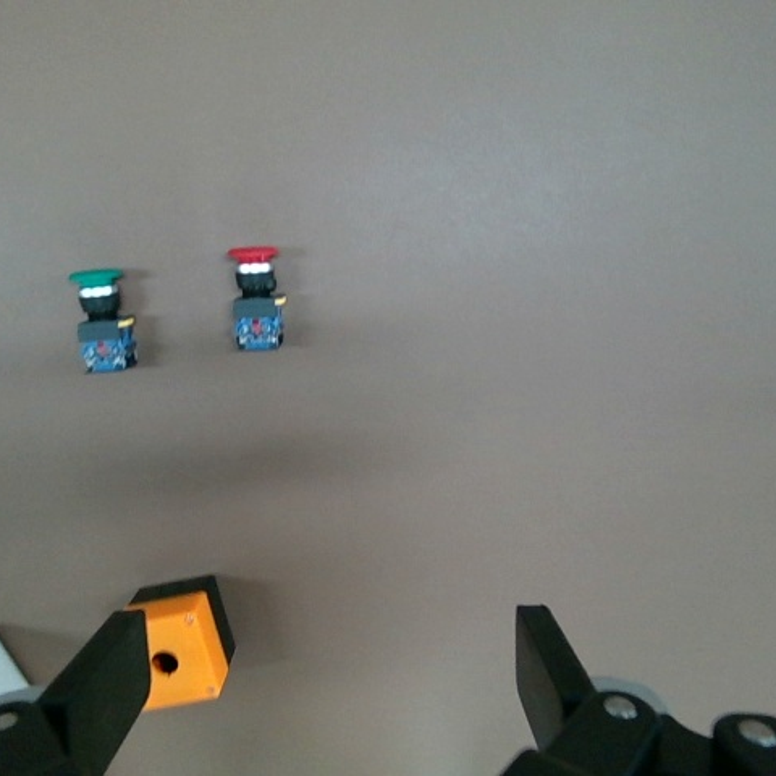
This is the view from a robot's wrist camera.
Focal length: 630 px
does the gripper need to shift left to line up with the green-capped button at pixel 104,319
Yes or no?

yes

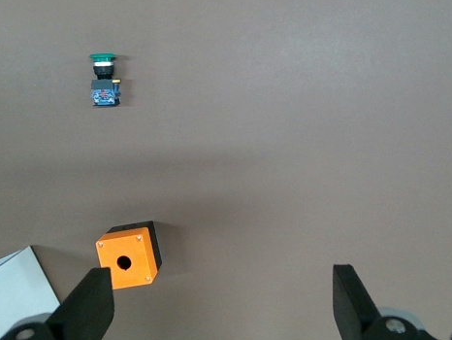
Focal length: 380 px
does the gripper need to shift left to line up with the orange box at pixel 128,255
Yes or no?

yes

